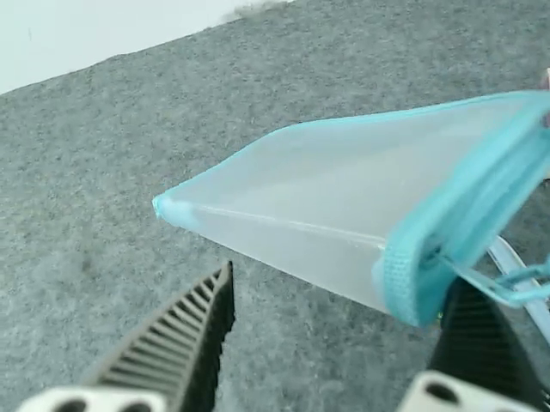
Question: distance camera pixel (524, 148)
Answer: 5 inches

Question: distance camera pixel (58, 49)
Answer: 16 inches

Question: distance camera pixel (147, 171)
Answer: 13 inches

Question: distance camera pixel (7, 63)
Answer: 16 inches

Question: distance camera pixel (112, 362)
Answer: 3 inches

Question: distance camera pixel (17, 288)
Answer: 12 inches

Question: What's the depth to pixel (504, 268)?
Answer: 9 inches

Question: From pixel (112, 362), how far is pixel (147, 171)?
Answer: 11 inches

